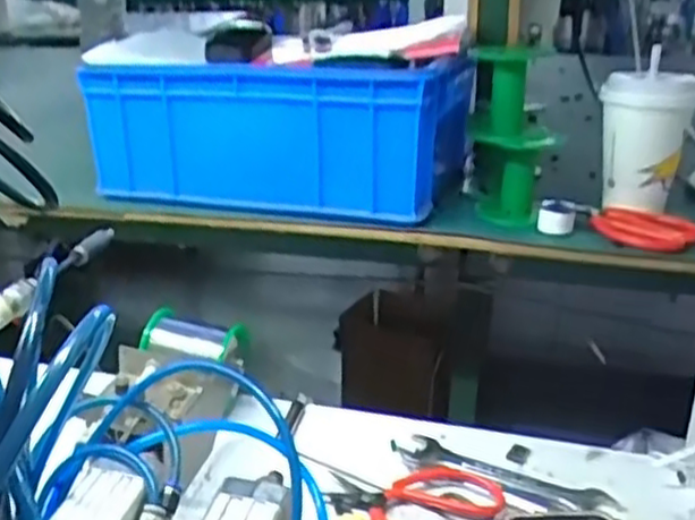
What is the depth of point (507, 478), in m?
0.58
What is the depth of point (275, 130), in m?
0.70
